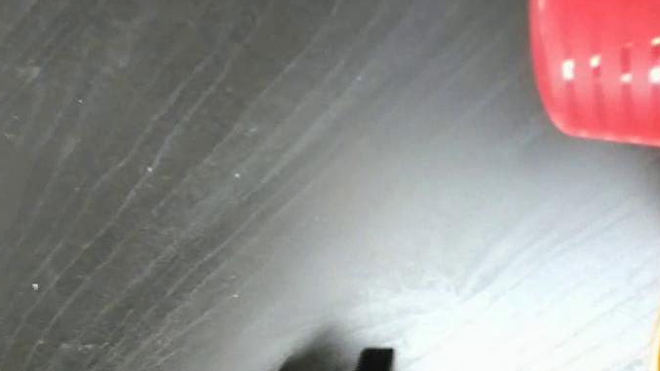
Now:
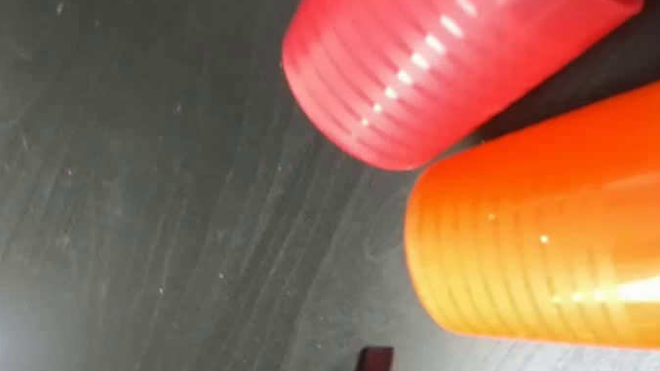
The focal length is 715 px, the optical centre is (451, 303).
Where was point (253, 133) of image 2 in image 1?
[340, 27]
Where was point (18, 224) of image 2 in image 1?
out of view
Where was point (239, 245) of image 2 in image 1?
[273, 149]
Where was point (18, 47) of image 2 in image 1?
out of view
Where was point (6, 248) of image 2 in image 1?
out of view
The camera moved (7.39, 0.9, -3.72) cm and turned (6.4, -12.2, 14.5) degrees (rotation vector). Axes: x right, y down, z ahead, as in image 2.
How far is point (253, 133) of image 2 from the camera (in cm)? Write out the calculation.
In image 1: (340, 27)
Lens distortion: small
Without the rotation = (340, 27) rotated by (-6.4, 12.2, -14.5) degrees = (441, 135)
Disparity in x = 441 - 253 = 188 px
Pixels from centre = 441 - 451 = -10 px
Depth = (focal length * move right - pixels from centre * move ahead) / disparity = (715 * 7.39 - (-10) * (-3.72)) / 188 = (5283.85 - 37.2) / 188 = 5246.65 / 188 = 27.9 cm
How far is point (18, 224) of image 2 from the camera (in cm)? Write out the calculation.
In image 1: out of view, so can't triangulate
Depth ~ 34.2 cm
